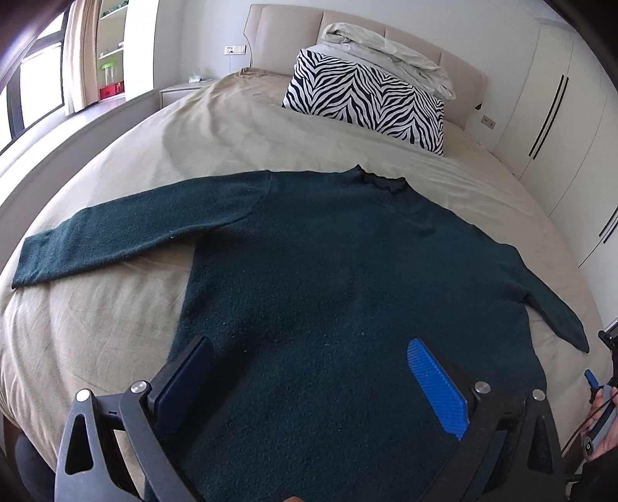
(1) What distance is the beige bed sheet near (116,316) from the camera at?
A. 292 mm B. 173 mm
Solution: B
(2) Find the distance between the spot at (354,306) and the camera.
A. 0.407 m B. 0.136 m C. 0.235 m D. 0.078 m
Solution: C
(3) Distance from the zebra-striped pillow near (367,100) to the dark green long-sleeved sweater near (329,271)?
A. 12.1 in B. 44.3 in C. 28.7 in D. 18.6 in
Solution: C
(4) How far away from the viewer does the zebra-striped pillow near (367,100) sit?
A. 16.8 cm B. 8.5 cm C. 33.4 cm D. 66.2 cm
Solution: D
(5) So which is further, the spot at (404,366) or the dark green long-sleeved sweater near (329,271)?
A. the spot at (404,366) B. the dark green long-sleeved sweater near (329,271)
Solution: B
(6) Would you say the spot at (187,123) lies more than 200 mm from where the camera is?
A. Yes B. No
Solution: A
